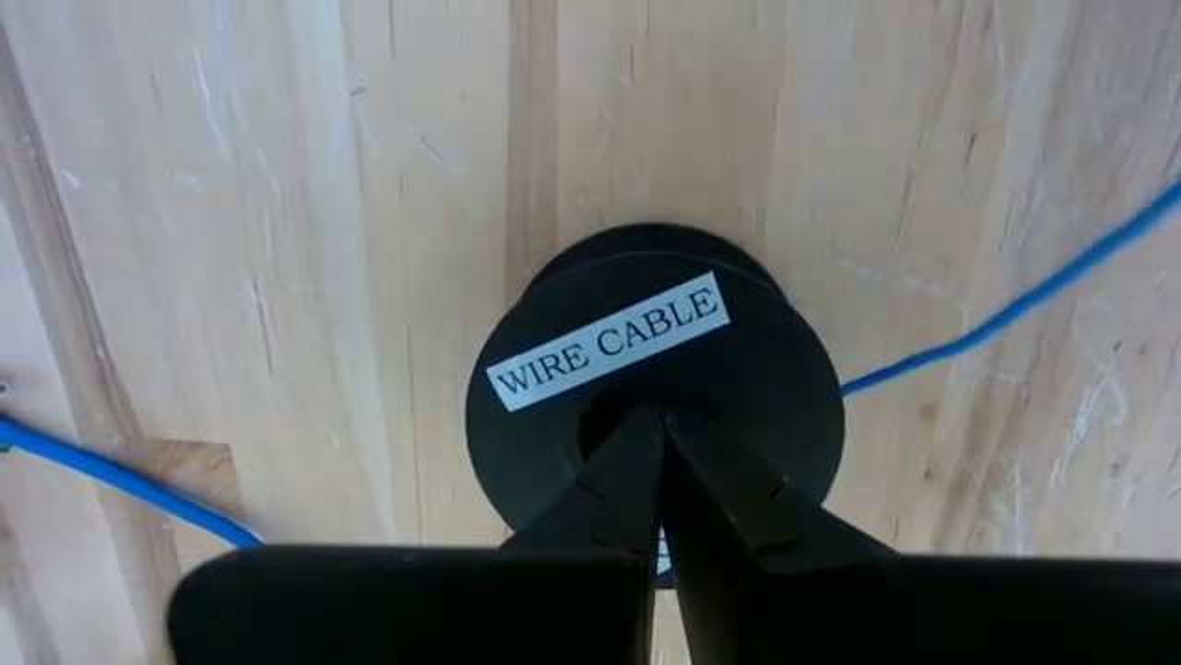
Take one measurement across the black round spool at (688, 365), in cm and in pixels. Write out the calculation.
Physical size ≈ 6.3 cm
Opposite edges: (468, 385), (825, 354)
Apparent size = sqrt((825 - 468)^2 + (385 - 354)^2) = 358 px
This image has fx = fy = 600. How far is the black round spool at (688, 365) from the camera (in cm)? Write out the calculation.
Distance = focal length * physical size / apparent size = 600 * 6.3 / 358 = 10.6 cm
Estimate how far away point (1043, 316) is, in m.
0.128
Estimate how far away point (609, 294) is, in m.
0.101
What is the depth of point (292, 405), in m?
0.149
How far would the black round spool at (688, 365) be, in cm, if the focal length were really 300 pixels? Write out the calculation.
Distance = focal length * physical size / apparent size = 300 * 6.3 / 358 = 5.3 cm
